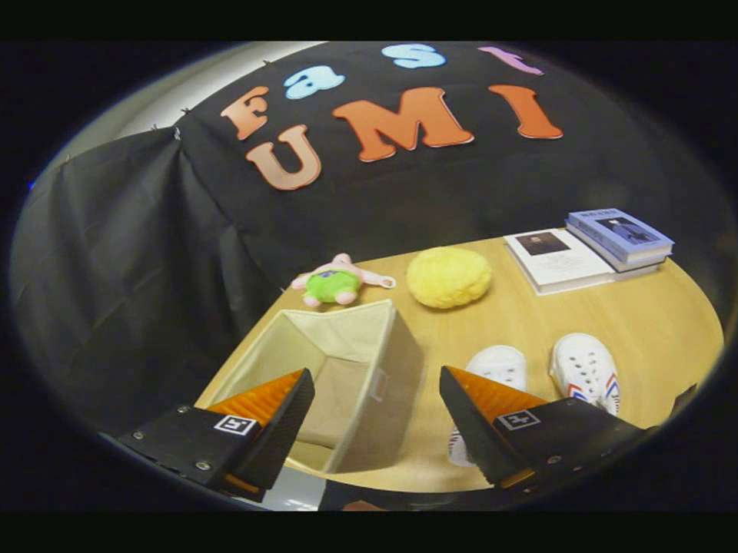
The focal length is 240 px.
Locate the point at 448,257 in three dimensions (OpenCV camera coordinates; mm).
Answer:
(130, -33, 375)

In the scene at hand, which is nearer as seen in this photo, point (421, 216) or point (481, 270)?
point (481, 270)

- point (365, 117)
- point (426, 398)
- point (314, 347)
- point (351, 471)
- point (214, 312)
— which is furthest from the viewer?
point (214, 312)

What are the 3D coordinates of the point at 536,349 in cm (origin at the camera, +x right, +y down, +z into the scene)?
(23.0, 8.6, 24.6)

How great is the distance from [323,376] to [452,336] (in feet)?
0.689

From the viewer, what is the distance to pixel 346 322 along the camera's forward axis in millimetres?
300

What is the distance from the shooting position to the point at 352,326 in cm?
30.0

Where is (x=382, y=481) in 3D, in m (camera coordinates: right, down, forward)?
(0.022, 0.218, 0.183)

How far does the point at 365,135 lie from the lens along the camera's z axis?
554mm

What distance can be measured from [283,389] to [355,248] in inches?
26.33

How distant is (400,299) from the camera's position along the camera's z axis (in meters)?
0.466

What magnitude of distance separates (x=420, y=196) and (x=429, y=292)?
1.170 ft

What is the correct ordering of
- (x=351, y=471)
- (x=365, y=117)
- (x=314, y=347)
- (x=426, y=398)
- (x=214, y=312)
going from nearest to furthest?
(x=351, y=471), (x=426, y=398), (x=314, y=347), (x=365, y=117), (x=214, y=312)

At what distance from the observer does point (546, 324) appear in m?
0.271

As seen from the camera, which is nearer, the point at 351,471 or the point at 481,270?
the point at 351,471

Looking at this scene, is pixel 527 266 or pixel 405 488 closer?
pixel 405 488

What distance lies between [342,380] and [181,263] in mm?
728

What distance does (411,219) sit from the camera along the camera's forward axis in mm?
663

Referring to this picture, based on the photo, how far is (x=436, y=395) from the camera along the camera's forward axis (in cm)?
25.7

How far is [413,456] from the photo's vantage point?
0.199m

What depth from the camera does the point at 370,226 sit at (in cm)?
70.7

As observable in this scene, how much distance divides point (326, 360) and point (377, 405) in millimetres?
197

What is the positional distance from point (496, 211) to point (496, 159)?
150 millimetres
